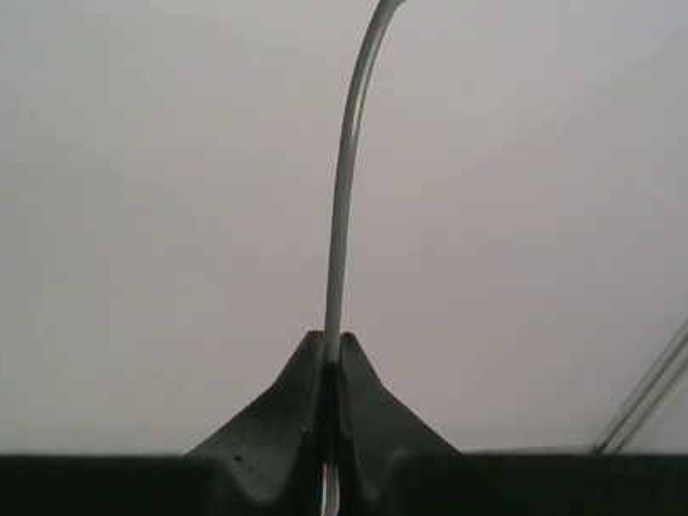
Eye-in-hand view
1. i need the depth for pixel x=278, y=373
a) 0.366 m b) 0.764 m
b
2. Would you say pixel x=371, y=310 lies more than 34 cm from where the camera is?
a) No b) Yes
b
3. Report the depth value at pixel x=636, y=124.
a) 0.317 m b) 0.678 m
b
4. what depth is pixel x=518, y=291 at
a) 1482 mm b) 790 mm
b
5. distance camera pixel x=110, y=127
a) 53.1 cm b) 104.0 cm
a
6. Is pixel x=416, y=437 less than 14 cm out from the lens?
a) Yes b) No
a
